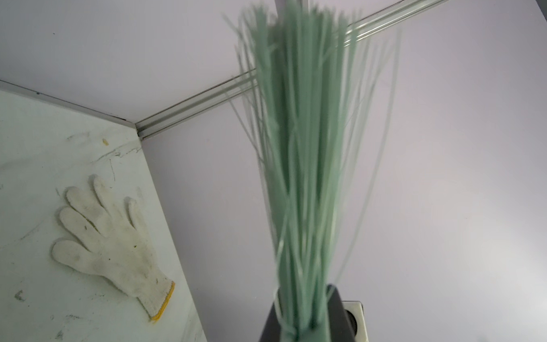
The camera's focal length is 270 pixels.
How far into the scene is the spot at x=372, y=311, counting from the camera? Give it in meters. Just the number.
0.598
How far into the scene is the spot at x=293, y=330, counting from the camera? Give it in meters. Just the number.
0.066
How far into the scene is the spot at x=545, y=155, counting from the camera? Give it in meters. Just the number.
0.534
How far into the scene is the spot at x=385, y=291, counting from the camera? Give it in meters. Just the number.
0.593
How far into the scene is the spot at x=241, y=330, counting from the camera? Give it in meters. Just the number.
0.634
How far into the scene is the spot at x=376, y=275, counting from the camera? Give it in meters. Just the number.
0.596
